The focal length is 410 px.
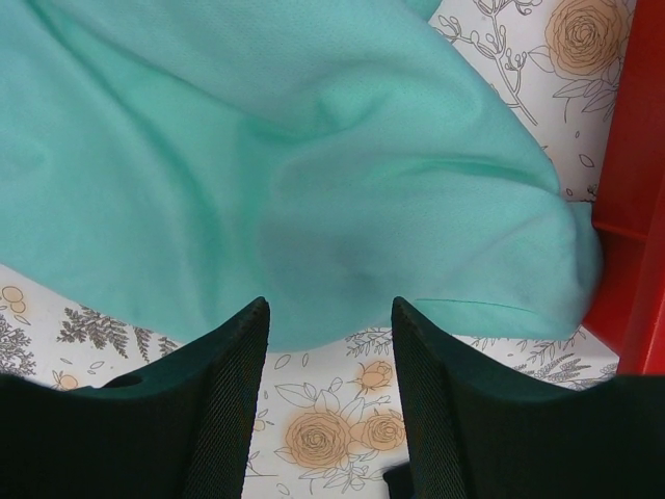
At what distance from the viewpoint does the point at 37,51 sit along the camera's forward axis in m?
0.197

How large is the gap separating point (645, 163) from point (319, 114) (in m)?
0.140

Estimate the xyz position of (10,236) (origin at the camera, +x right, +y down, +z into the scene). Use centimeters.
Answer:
(-17.3, -0.9, 21.7)

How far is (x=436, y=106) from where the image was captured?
0.158 metres

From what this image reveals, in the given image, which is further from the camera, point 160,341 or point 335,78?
point 160,341

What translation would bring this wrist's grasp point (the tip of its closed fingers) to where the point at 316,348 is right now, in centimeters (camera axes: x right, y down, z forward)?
(-0.8, 3.6, 8.8)

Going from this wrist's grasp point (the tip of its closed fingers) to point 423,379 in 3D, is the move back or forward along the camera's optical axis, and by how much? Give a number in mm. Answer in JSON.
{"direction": "back", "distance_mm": 55}

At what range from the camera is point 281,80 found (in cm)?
16.2

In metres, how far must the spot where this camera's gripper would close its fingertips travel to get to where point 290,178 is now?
0.065

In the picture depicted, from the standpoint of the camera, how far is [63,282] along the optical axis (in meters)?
0.224

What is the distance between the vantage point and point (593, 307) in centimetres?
20.2

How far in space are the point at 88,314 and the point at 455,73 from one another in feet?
0.740

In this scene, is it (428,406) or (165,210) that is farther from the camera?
(165,210)

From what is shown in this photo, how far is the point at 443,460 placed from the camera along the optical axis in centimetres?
7.8

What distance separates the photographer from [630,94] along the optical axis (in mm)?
189

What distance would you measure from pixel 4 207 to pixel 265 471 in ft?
0.700

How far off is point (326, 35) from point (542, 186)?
4.48 inches

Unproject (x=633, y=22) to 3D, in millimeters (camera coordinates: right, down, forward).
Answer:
(143, -110, 192)

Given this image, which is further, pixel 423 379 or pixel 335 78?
pixel 335 78

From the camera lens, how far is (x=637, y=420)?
1.30 inches

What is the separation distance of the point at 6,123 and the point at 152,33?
0.107 metres

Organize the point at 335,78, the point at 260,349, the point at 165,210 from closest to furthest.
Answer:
the point at 260,349 → the point at 335,78 → the point at 165,210

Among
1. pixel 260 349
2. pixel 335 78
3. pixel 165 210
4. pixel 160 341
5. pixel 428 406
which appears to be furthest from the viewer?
pixel 160 341

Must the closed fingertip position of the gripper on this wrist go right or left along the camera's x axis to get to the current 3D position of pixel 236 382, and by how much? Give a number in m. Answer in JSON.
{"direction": "left", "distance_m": 0.022}

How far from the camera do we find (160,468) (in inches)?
2.42

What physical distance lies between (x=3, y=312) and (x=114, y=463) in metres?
0.239

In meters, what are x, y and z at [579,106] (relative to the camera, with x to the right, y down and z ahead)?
(0.125, -0.075, 0.205)
